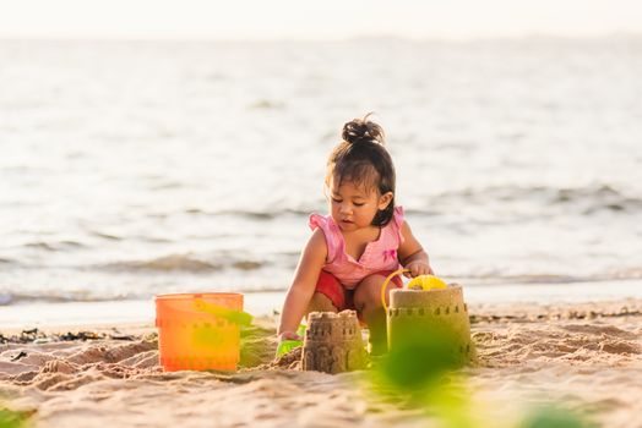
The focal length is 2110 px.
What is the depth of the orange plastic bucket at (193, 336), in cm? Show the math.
Endpoints: (155, 326), (240, 326)
Physical size ≈ 31.6 cm
Apparent size = 240 − 155 = 85 px
Depth = focal length × physical size ÷ apparent size = 2110 × 31.6 ÷ 85 = 784.4 cm
